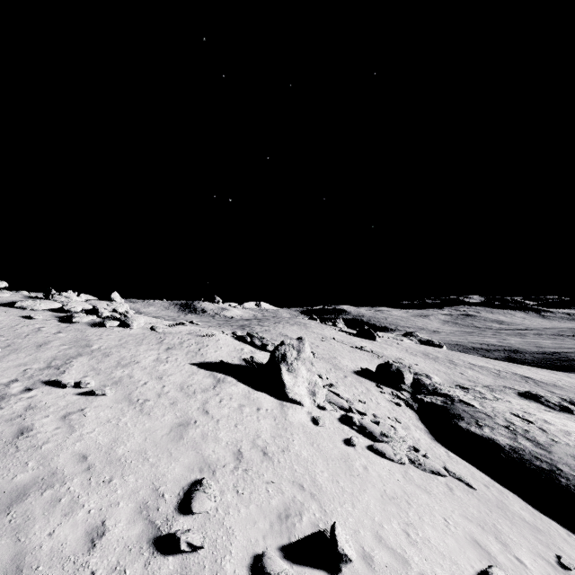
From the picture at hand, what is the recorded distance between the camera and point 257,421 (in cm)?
1141

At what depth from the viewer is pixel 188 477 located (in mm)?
7684

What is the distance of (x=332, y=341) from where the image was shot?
138 feet

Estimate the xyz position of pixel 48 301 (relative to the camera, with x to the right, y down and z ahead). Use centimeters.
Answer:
(-1412, 82, 1695)

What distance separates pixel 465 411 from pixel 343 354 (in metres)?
15.3

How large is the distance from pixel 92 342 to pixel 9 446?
25.4ft

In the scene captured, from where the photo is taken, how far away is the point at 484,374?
1663 inches

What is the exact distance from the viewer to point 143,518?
6.23 meters

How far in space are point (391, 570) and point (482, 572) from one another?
8.69ft

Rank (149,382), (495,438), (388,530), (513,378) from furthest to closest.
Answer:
(513,378) → (495,438) → (149,382) → (388,530)

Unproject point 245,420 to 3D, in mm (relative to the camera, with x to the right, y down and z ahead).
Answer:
(-1635, 5186, 11250)

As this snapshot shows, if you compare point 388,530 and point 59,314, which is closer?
point 388,530

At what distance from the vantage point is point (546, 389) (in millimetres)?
38000

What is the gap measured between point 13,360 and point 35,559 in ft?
29.6

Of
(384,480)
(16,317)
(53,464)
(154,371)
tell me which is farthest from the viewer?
(16,317)

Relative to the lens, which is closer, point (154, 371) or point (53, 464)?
point (53, 464)

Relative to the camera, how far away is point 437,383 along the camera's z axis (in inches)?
1041

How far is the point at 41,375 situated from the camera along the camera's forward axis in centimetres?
1073

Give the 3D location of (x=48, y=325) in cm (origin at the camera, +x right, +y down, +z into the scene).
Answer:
(-1241, 198, 1490)

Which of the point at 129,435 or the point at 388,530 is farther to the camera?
the point at 129,435

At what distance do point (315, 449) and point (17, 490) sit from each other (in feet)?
27.8

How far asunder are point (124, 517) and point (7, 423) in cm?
487

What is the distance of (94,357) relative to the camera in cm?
1306
